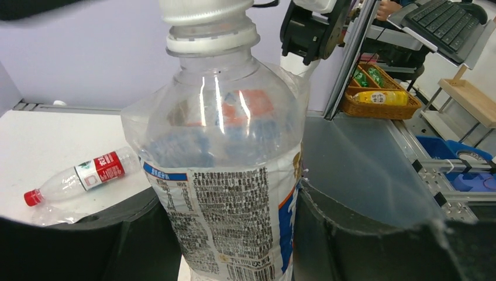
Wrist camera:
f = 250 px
the printed label at column 97, row 171 - width ... 5.9 centimeters
depth reading for the blue label at column 169, row 177 ... 8.0 centimeters
the printed label at column 97, row 171 depth ... 57.5 centimeters
